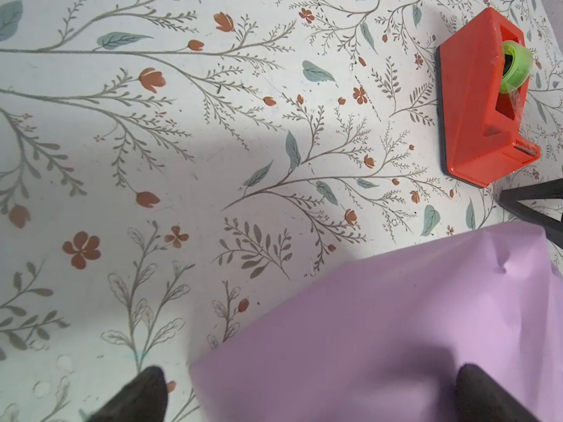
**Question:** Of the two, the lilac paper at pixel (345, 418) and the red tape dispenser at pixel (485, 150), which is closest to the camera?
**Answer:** The lilac paper.

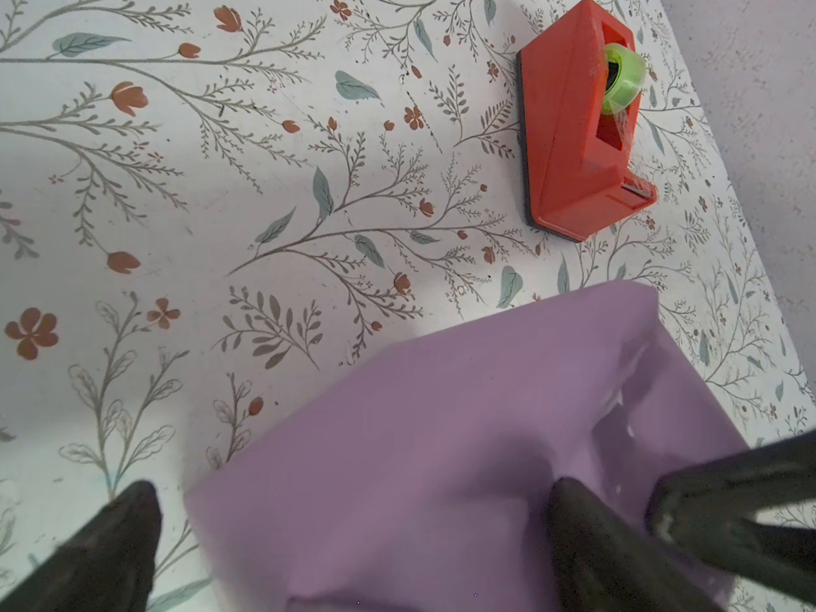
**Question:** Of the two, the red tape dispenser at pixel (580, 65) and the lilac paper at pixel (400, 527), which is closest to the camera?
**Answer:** The lilac paper.

